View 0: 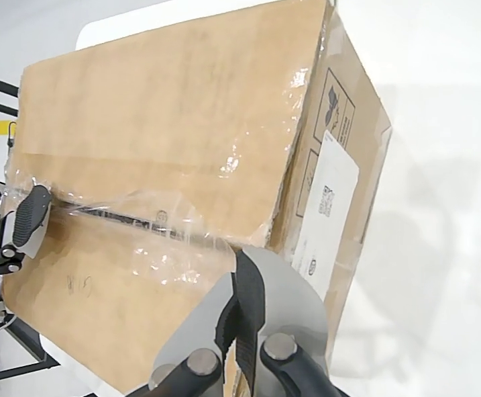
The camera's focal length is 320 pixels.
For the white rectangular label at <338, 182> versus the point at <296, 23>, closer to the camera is the point at <296, 23>.
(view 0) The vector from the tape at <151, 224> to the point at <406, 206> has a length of 21 centimeters.
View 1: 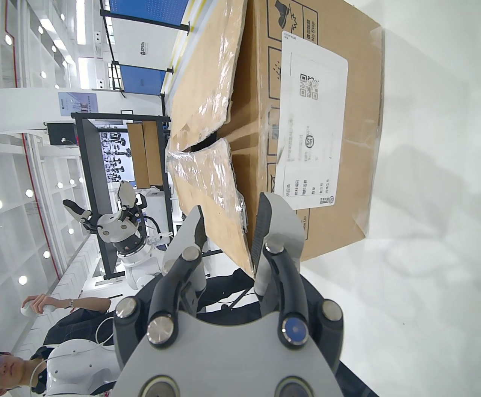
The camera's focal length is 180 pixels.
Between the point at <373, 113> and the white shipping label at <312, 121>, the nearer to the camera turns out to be the white shipping label at <312, 121>.
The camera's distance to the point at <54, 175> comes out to 388 centimeters.
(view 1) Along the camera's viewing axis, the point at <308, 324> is 6 centimeters out.
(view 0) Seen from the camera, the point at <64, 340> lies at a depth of 25 centimeters.
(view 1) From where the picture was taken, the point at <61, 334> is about 71 centimeters away.
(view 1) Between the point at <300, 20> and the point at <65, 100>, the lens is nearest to the point at <300, 20>.
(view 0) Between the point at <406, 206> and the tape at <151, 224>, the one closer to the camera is the tape at <151, 224>.
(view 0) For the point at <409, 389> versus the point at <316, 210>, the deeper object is the point at <409, 389>.
